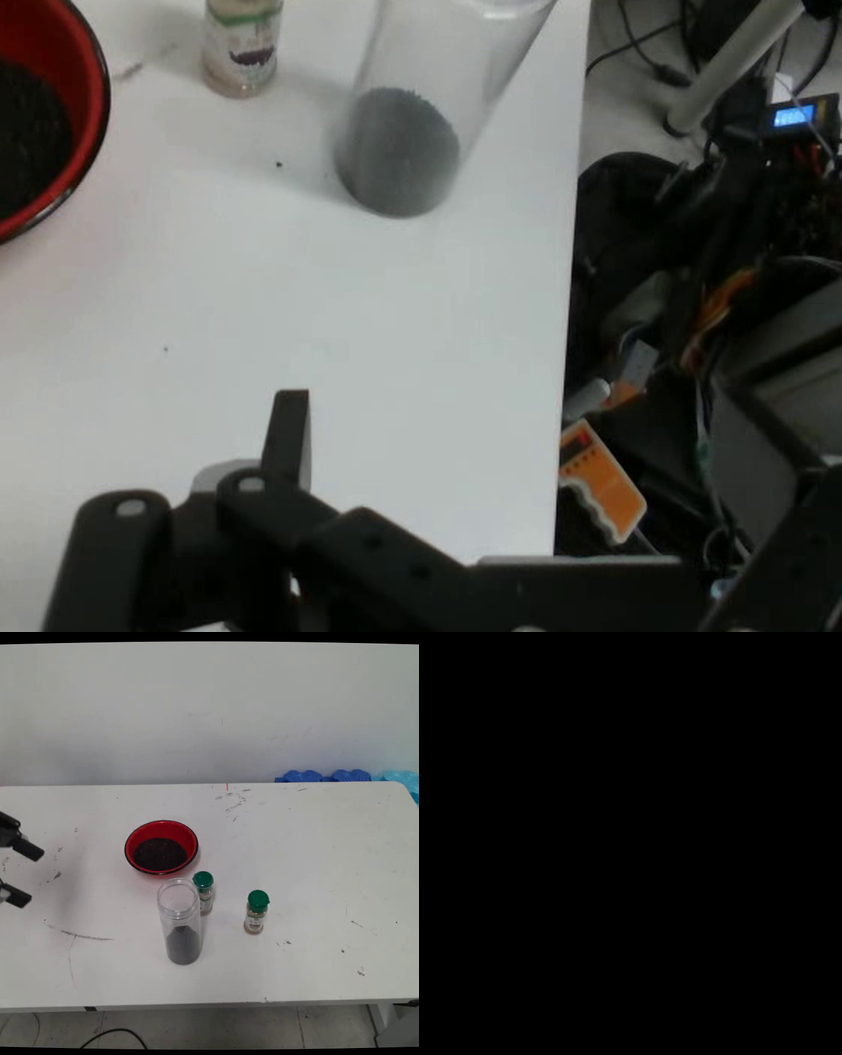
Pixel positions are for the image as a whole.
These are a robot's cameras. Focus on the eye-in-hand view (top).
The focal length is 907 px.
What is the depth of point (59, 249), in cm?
42.8
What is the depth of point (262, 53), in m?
0.442
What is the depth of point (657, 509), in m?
0.811
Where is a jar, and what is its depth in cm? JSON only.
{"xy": [427, 89], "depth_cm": 35.8}
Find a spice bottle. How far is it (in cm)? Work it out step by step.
Pixel: (241, 27)
Edge pixels: (204, 24), (280, 25)
Span in pixels = √((280 - 204)² + (25 - 24)²) = 76 px
Actual span ≈ 3.6 cm
Distance = focal length · actual span / span in pixels = 907 · 3.6 / 76 = 43.0 cm
